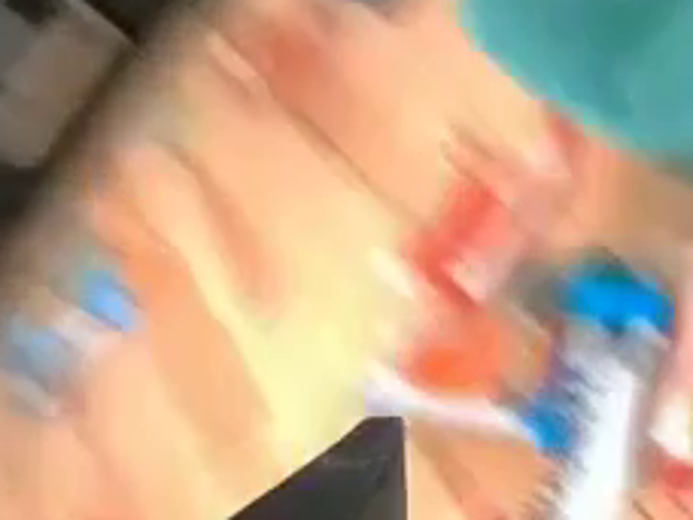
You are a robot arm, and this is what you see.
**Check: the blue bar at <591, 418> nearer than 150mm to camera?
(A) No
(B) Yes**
(A) No

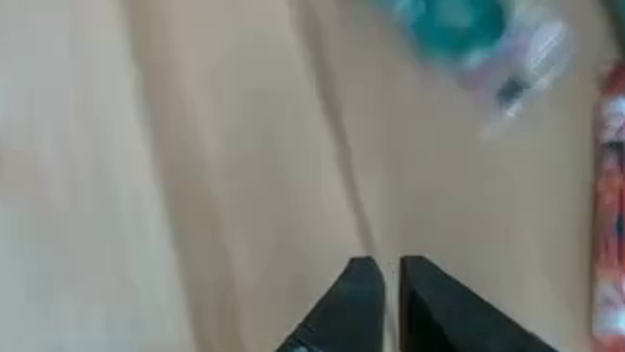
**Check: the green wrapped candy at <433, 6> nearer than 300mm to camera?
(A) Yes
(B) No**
(A) Yes

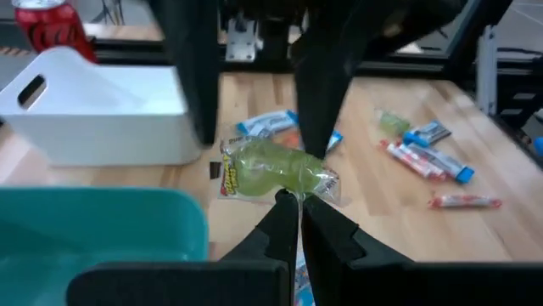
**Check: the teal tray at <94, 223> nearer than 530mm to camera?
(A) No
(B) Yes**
(B) Yes

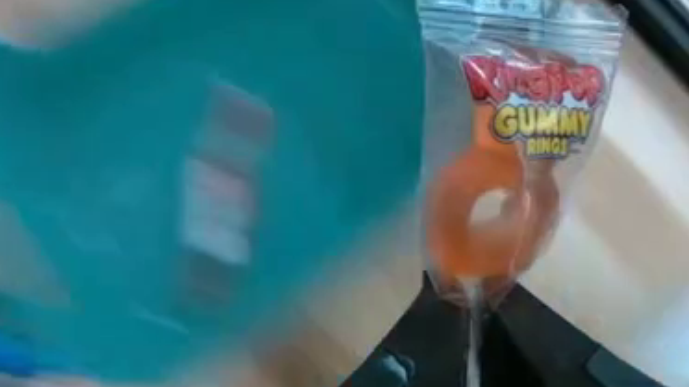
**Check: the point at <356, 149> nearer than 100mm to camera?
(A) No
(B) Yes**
(A) No

